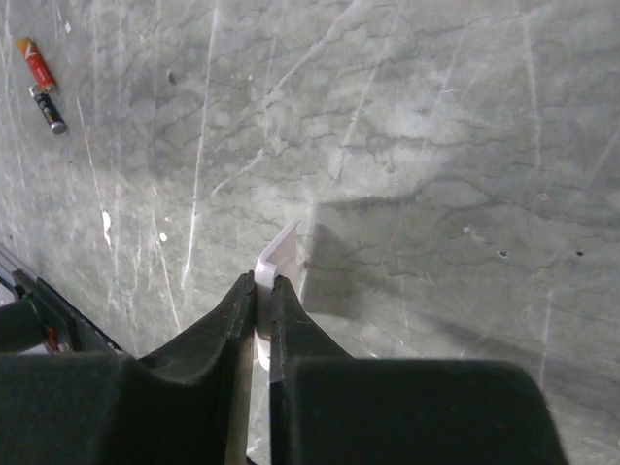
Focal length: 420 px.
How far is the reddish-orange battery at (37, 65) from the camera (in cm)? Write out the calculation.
True size ≈ 4.4 cm
Opposite edges: (23, 38), (51, 91)
Size in the image = √((51 - 23)² + (91 - 38)²) = 60 px
Distance from the camera = focal length · true size / size in the image = 420 · 4.4 / 60 = 30.8 cm
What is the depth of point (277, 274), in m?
0.139
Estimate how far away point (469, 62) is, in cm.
10.6
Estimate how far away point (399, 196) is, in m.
0.132
